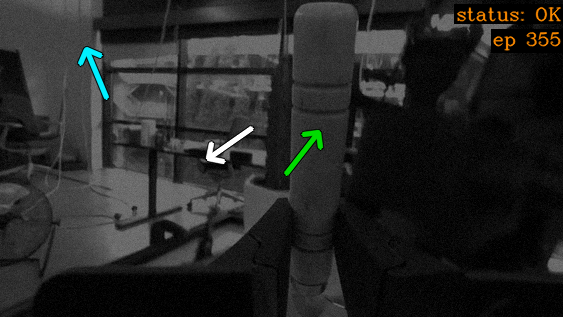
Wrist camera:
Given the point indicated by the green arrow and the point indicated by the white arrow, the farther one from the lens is the point indicated by the white arrow.
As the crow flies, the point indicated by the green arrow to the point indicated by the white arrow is 2.12 m.
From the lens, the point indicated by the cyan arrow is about 3.97 m away.
